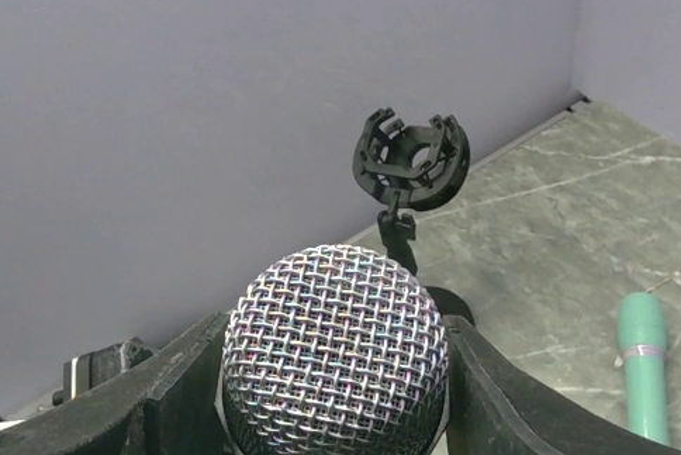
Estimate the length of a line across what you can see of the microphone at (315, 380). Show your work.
Real span ≈ 4.4 cm
Endpoints: (220, 378), (447, 384)
Span in pixels = √((447 - 220)² + (384 - 378)²) = 227 px
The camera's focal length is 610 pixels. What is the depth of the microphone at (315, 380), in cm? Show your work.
Distance from the camera = focal length × real span / span in pixels = 610 × 4.4 / 227 = 11.8 cm
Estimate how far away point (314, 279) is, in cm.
12.3
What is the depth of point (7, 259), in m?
0.64
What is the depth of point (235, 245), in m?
0.77
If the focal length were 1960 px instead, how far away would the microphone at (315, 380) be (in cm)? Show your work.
Distance from the camera = focal length × real span / span in pixels = 1960 × 4.4 / 227 = 38.0 cm
